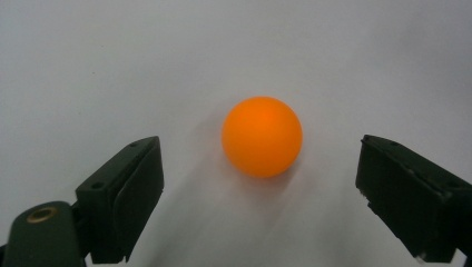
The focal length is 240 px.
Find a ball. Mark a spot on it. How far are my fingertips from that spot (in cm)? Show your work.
Where the fingertips would meet: pixel (256, 149), depth ≈ 11.4 cm
Ball: pixel (262, 136), depth ≈ 10.5 cm
Forward = object depth - fingertip depth = 10.5 - 11.4 = -0.9 cm
Right of the fingertips ≈ 0.2 cm
Down from the fingertips ≈ -0.6 cm
Total distance = √(forward² + right² + down²) = √((-0.9)² + 0.2² + (-0.6)²) = 1.1 cm
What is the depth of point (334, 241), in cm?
12.0
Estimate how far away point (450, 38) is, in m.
0.218
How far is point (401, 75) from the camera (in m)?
0.187
